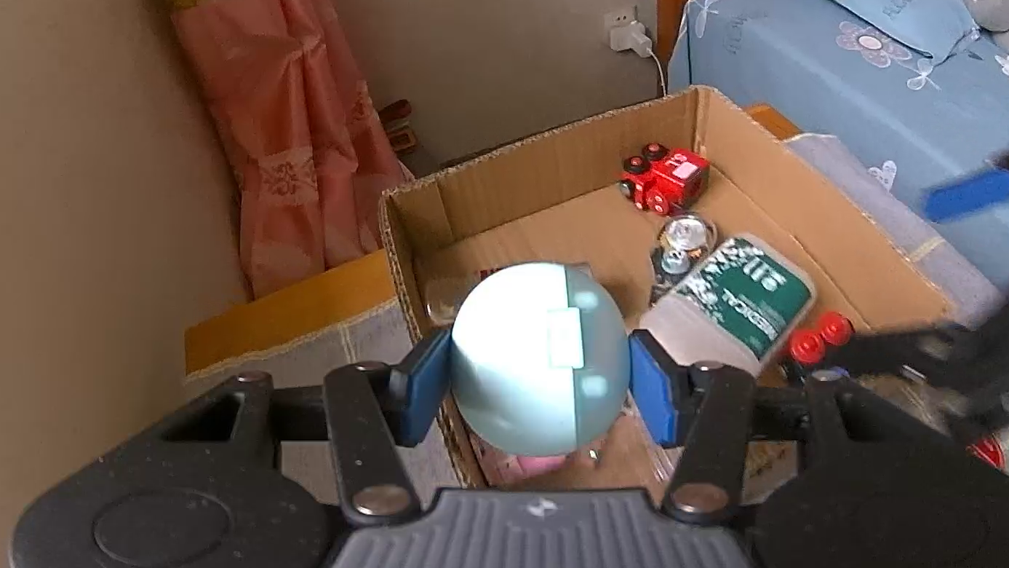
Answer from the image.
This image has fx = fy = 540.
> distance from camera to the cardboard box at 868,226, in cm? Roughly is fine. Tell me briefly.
From where the picture was taken, the cardboard box at 868,226 is about 27cm away.
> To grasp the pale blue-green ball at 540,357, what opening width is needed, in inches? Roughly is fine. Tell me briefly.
From the image, the width of the pale blue-green ball at 540,357 is estimated at 2in.
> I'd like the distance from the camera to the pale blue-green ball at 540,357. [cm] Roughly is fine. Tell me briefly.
The pale blue-green ball at 540,357 has a depth from the camera of 13cm.
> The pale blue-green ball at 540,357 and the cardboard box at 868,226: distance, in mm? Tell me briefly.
The pale blue-green ball at 540,357 and the cardboard box at 868,226 are 232mm apart.
